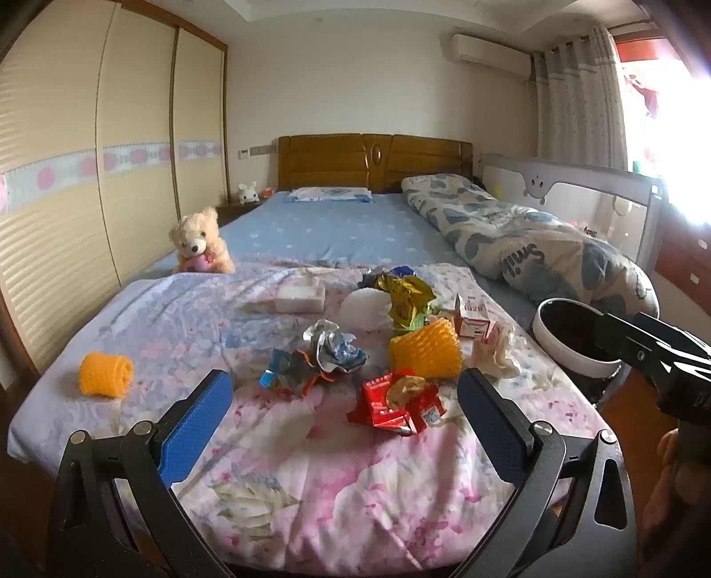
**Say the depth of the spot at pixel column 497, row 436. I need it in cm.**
Roughly 6.9 cm from the viewpoint.

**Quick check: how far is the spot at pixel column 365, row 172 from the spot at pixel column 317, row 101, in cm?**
About 82.8 cm apart.

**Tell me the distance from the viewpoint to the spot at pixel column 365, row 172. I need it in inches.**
It's about 88.2 in away.

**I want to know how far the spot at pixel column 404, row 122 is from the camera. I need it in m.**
2.065 m, roughly.

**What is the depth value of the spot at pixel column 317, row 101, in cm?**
Depth: 204.9 cm.

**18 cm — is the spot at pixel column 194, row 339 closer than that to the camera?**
no

